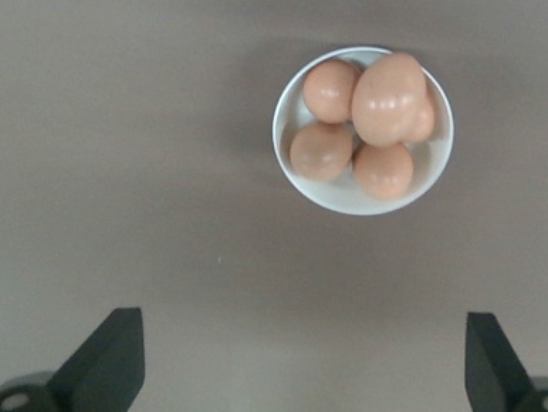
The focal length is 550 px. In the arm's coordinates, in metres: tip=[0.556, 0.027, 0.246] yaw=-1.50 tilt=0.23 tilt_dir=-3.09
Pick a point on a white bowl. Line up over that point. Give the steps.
White bowl: at (340, 195)
Where the gripper would land: (326, 113)
Offset right in the picture ~ 0.007 m
Offset up in the picture ~ -0.065 m
Picture right, in the arm's axes = (cos(yaw), sin(yaw)) = (cos(-1.50), sin(-1.50)) = (0.071, -0.997)
Picture up, in the arm's axes = (-sin(yaw), cos(yaw)) = (0.997, 0.071)
Move = offset right * picture right + offset up * picture up = 0.007 * (0.071, -0.997) + (-0.065) * (0.997, 0.071) = (-0.064, -0.012) m
Goal = tip + move = (0.556, 0.027) + (-0.064, -0.012) = (0.492, 0.015) m
Length of the move = sqrt((-0.064)**2 + (-0.012)**2) = 0.065 m
Already lined up (within 0.02 m)? 0.065 >= 0.02, so no
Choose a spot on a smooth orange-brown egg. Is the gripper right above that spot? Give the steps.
Smooth orange-brown egg: at (321, 145)
Where the gripper would land: (326, 113)
Offset right in the picture ~ -0.004 m
Offset up in the picture ~ -0.023 m
Picture right, in the arm's axes = (cos(yaw), sin(yaw)) = (cos(-1.50), sin(-1.50)) = (0.071, -0.997)
Picture up, in the arm's axes = (-sin(yaw), cos(yaw)) = (0.997, 0.071)
Move = offset right * picture right + offset up * picture up = -0.004 * (0.071, -0.997) + (-0.023) * (0.997, 0.071) = (-0.023, 0.002) m
Goal = tip + move = (0.556, 0.027) + (-0.023, 0.002) = (0.533, 0.029) m
Length of the move = sqrt((-0.023)**2 + 0.002**2) = 0.023 m
Lined up (within 0.02 m)? 0.023 >= 0.02, so no
